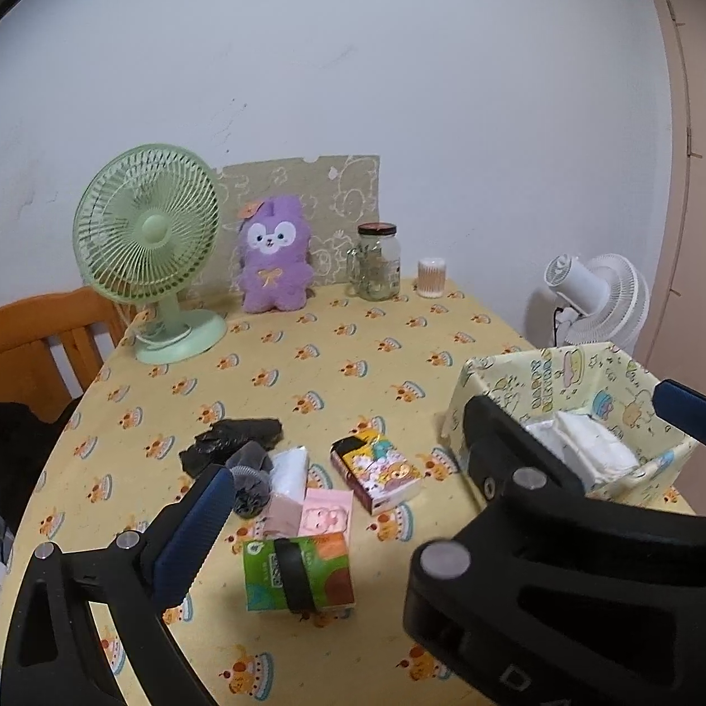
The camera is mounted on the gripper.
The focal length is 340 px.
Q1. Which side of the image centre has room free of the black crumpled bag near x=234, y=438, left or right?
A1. right

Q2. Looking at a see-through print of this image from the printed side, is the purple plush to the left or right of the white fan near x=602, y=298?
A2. left

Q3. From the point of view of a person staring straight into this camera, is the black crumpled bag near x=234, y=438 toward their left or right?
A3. right

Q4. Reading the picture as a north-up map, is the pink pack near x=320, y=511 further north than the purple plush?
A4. no

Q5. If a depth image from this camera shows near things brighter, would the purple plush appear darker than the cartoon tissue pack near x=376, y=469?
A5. yes

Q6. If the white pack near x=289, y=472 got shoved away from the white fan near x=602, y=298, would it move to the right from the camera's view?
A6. no

